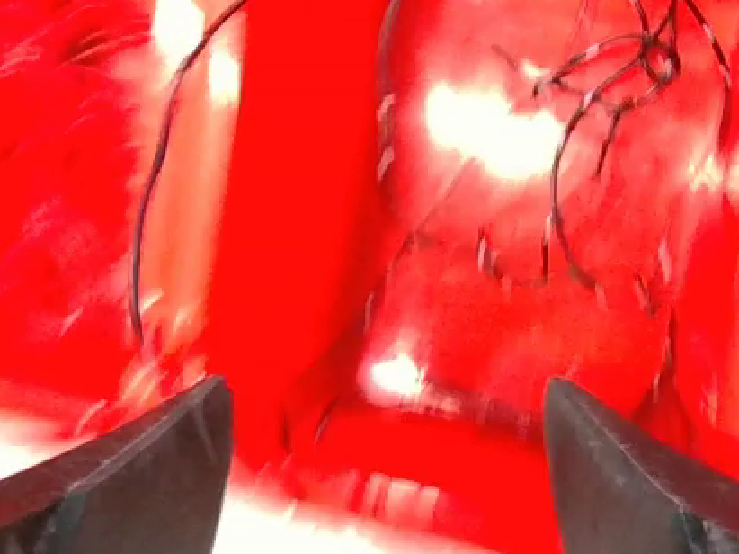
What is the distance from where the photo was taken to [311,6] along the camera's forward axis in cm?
16.8

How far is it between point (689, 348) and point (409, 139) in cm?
10.1

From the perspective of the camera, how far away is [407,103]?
0.696ft

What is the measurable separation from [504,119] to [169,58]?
0.315ft

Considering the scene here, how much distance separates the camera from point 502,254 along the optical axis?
0.207m

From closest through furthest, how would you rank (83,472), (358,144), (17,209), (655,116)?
(83,472), (655,116), (358,144), (17,209)

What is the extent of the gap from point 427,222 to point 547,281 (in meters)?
0.040

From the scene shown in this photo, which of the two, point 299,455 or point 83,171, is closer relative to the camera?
point 299,455

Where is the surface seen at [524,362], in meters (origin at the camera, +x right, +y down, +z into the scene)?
(0.046, 0.025, 0.207)

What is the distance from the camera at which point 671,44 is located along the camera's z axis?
0.186m

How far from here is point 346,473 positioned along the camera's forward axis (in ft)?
0.621

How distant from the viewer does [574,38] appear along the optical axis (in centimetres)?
19.6

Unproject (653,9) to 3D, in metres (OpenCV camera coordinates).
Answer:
(0.076, -0.071, 0.187)

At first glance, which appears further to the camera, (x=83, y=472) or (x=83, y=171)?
(x=83, y=171)

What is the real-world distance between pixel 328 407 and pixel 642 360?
0.308 ft

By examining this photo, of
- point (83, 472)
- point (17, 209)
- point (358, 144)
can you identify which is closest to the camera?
point (83, 472)

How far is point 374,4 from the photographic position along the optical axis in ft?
0.652

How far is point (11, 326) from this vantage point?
0.248m

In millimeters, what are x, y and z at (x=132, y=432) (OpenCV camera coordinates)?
(-36, 24, 110)

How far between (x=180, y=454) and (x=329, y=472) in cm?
7.8

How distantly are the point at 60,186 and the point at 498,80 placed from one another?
0.518 ft

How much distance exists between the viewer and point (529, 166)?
202 mm
